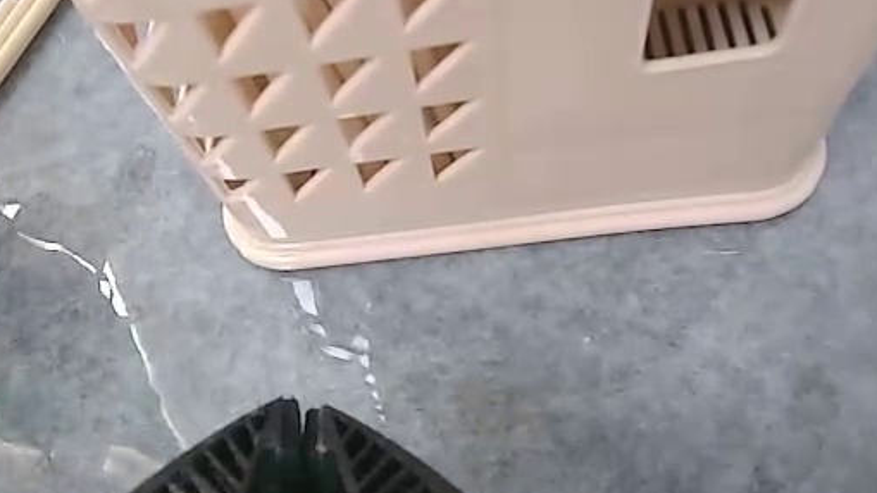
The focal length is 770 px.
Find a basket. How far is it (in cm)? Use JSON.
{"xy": [486, 109], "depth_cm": 14.4}
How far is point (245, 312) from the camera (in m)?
0.197
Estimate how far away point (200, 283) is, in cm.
20.3
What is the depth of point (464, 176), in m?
0.165
